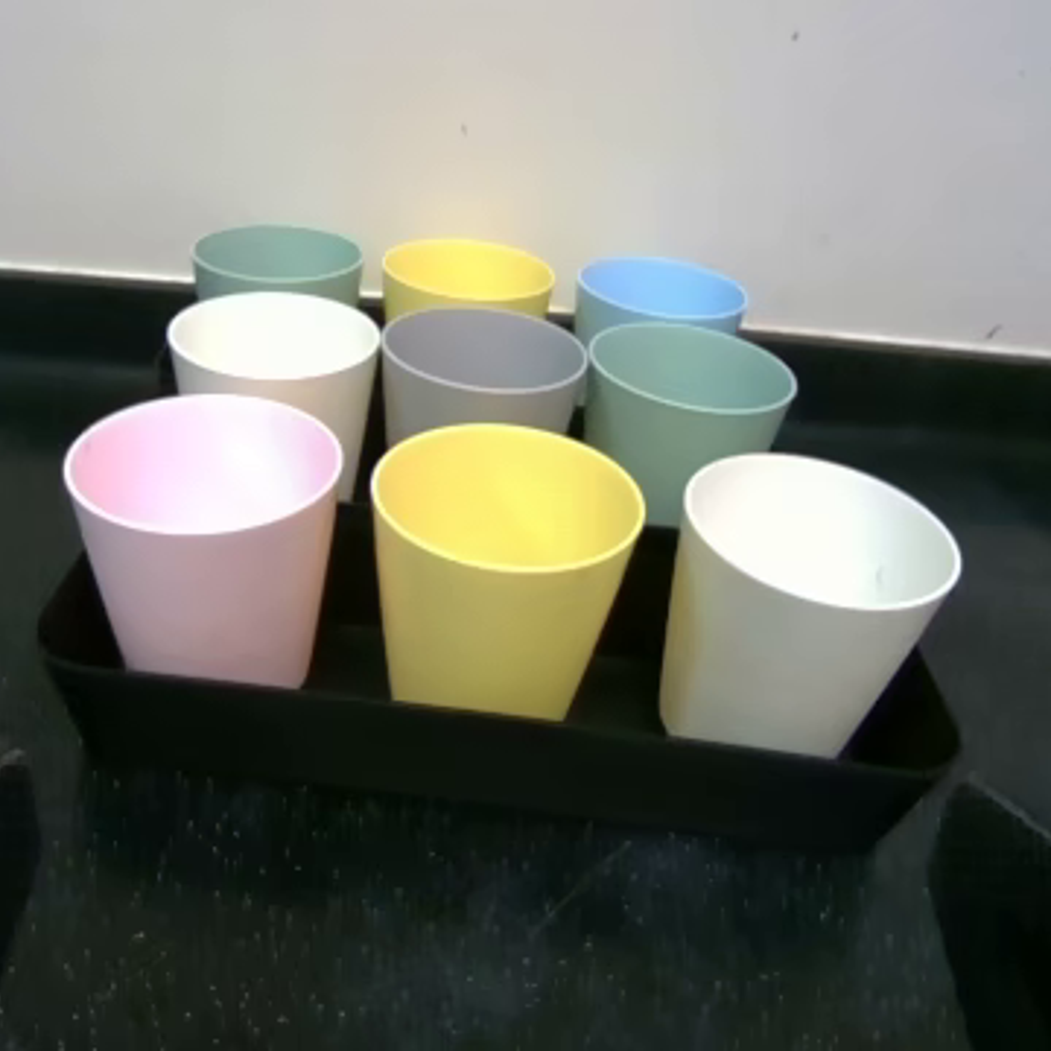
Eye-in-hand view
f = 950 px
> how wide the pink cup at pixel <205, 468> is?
In reality, the pink cup at pixel <205, 468> is 67 millimeters wide.
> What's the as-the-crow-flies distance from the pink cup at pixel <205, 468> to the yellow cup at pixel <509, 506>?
The estimated distance from the yellow cup at pixel <509, 506> to the pink cup at pixel <205, 468> is 96 millimeters.
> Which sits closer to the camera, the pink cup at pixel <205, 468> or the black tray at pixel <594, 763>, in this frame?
The nearer to the camera, of the pink cup at pixel <205, 468> and the black tray at pixel <594, 763>, is the black tray.
